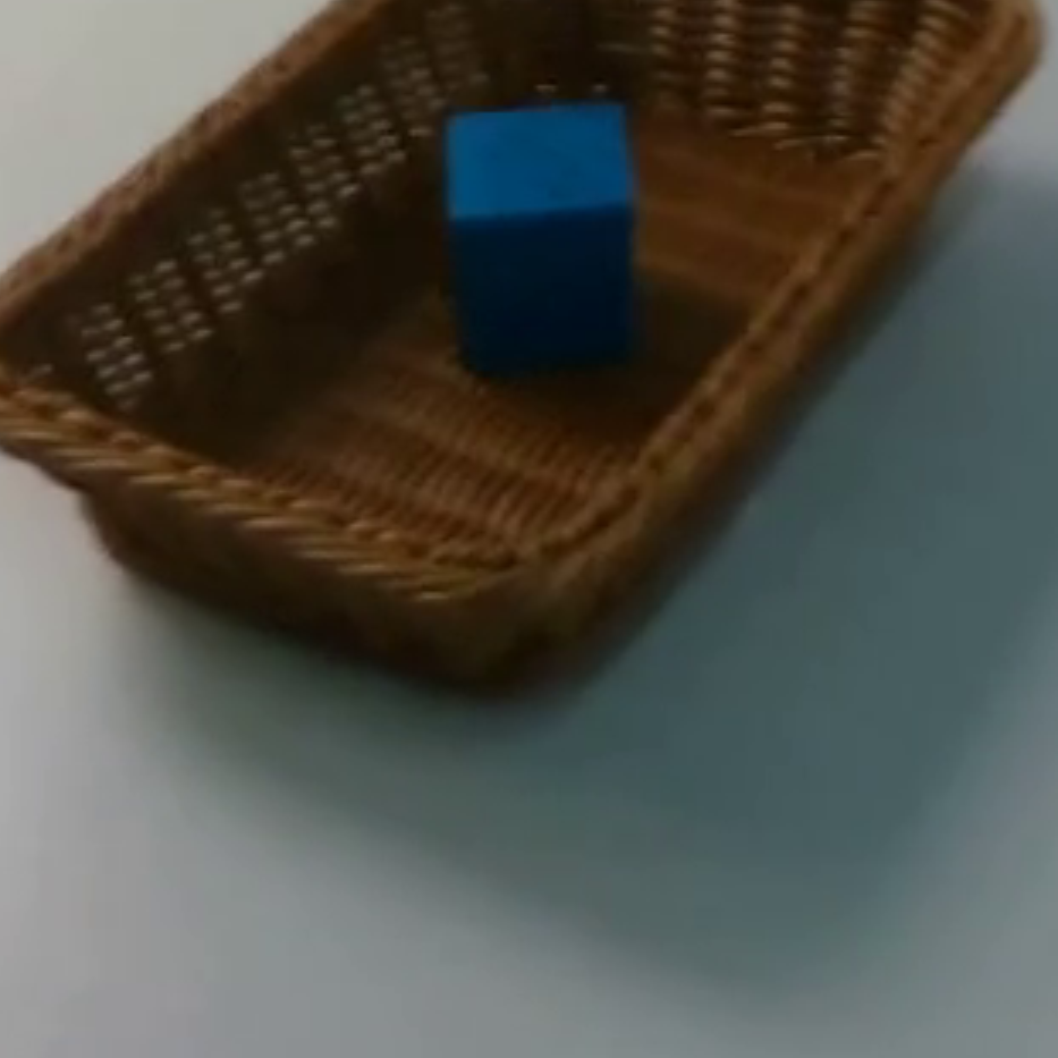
From the image, the width of the cube @ (539, 229) is estimated at 50 mm.
The distance between the lens and the cube @ (539, 229) is 547 mm.
The basket @ (311, 522) sits 465 mm from the camera.
At full length, the cube @ (539, 229) measures close to 72 mm.
